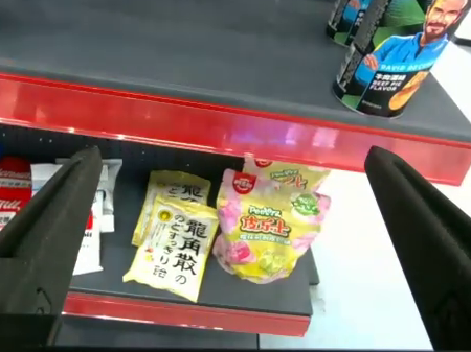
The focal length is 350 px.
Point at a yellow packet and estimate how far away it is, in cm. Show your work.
Position in the image: (172, 252)
Endpoints: (145, 237), (207, 255)
Span in the image = √((207 - 145)² + (255 - 237)²) = 65 px
Physical span ≈ 12.0 cm
Depth = focal length · physical span / span in the image = 350 · 12.0 / 65 = 64.6 cm
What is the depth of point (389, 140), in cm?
29.7
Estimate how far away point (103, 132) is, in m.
0.28
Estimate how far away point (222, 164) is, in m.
0.76
